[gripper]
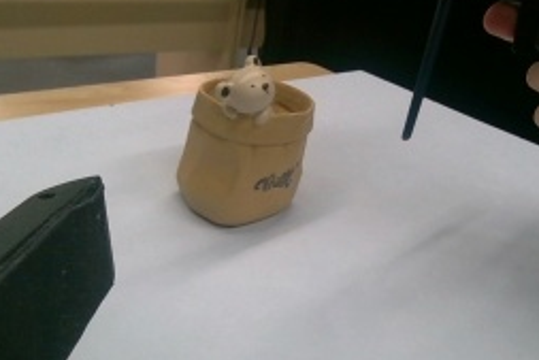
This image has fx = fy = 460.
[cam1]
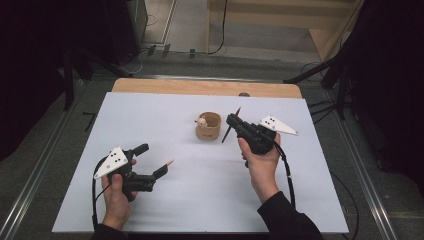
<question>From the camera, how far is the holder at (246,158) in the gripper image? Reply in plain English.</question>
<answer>That's 0.275 m.</answer>
